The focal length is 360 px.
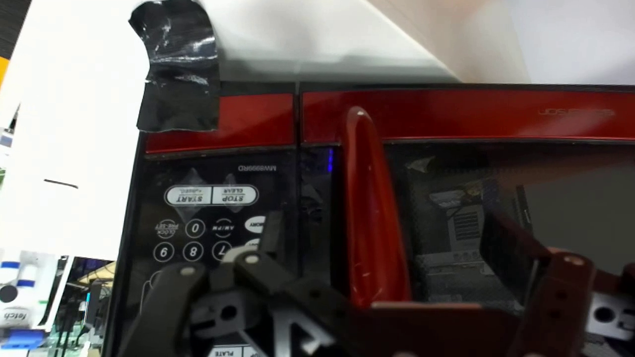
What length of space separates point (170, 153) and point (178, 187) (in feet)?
0.074

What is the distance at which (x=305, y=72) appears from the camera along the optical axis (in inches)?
10.50

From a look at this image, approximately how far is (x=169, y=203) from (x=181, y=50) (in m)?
0.099

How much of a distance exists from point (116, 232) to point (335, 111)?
616 millimetres

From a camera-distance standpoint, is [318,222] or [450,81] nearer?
[318,222]

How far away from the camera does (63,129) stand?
34.9cm

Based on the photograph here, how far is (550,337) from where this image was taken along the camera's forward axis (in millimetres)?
74

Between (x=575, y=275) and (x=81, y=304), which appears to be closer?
(x=575, y=275)

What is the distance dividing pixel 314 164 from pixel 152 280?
0.111 m

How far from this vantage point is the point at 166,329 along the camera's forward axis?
0.276ft

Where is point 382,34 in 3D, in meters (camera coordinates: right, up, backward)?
(0.042, 0.093, -0.233)

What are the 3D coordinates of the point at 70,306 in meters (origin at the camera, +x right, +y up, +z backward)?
(-2.463, -1.258, -3.636)

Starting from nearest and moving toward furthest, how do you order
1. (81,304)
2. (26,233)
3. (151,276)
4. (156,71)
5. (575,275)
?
1. (575,275)
2. (151,276)
3. (156,71)
4. (26,233)
5. (81,304)

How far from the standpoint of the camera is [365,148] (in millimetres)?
197

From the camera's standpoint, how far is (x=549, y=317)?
0.271ft

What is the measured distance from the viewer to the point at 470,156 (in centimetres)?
22.4

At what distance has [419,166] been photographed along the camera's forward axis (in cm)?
22.4

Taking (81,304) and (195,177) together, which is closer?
(195,177)

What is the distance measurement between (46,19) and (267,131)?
6.07 inches

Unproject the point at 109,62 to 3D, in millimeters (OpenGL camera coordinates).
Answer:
(-149, 85, -262)

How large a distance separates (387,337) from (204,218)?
0.158 metres

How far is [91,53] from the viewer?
25.5 cm

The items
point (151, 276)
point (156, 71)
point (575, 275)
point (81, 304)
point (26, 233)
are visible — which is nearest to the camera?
point (575, 275)
